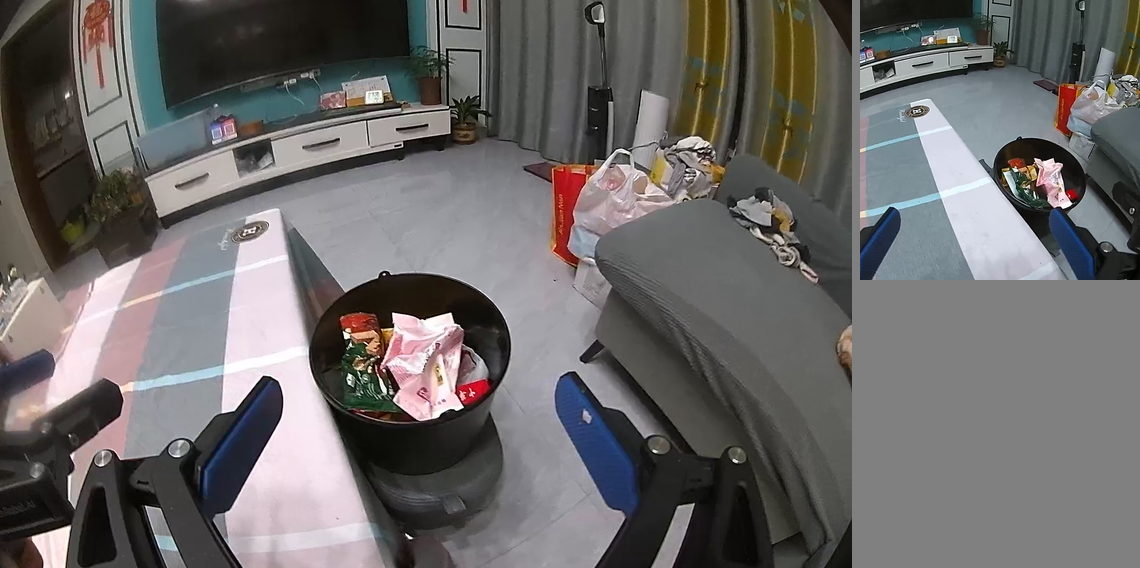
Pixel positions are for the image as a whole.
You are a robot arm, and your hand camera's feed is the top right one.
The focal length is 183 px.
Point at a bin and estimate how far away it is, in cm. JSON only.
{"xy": [1038, 175], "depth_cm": 36.8}
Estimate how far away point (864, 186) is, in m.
0.348
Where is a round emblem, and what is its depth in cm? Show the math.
Location: (917, 112)
Opposite edges: (904, 114), (929, 108)
Span in pixels = √((929 − 904)² + (114 − 108)²) = 26 px
Real span ≈ 8.4 cm
Depth = focal length × real span ÷ span in pixels = 183 × 8.4 ÷ 26 = 59.1 cm
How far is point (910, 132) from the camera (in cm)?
49.0
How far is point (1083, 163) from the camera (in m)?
1.002
